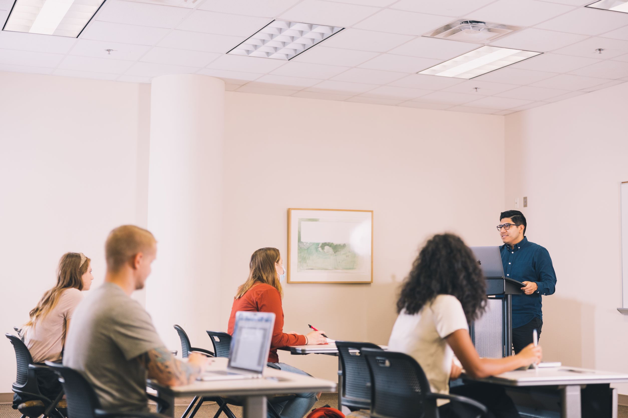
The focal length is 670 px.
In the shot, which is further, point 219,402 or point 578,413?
point 219,402

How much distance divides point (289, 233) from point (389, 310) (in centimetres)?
151

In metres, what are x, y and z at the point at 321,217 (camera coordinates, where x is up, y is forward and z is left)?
(-0.10, 7.50, -0.09)

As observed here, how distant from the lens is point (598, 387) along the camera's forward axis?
11.3 feet

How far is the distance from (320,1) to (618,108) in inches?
145

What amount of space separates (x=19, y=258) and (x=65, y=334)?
8.12 feet

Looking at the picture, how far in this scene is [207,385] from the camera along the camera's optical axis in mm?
2660

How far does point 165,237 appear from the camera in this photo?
649cm

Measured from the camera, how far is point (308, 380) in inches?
113

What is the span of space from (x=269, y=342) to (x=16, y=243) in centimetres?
446

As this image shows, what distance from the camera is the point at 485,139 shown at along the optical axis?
8.34 metres

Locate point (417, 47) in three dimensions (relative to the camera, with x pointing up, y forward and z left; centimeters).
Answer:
(139, 581, -89)

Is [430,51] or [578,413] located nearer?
[578,413]

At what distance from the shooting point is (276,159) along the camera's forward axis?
7410 millimetres

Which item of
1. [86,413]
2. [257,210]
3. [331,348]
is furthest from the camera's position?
[257,210]

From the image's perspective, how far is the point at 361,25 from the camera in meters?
5.27

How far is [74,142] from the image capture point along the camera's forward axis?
22.1ft

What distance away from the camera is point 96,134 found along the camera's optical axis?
268 inches

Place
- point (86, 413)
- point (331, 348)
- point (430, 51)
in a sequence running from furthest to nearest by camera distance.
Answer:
point (430, 51) → point (331, 348) → point (86, 413)

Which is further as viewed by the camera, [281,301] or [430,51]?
[430,51]

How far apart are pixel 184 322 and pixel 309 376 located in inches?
128

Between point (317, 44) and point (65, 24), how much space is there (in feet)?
6.70

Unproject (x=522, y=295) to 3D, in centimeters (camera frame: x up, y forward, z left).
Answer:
(-75, 586, -181)
